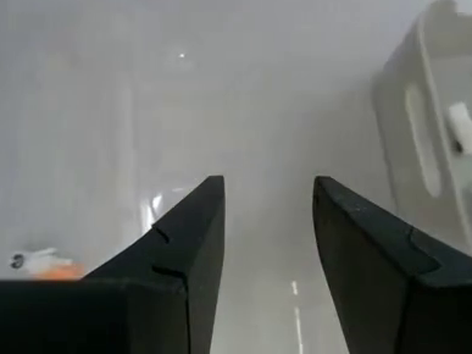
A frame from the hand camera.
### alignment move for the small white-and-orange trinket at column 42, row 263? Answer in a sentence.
The alignment correction needed for the small white-and-orange trinket at column 42, row 263 in the tool frame is 124 millimeters left and 95 millimeters down.

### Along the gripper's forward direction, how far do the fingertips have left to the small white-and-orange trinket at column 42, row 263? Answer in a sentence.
The small white-and-orange trinket at column 42, row 263 lies ahead of the gripper tips, along the gripper axis, by 90 millimeters.

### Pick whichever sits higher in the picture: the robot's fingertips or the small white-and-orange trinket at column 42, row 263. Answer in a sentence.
In the picture, the robot's fingertips appear higher than the small white-and-orange trinket at column 42, row 263.

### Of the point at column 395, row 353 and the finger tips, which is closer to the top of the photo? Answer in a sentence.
The finger tips are nearer the top of the photo than the point at column 395, row 353.

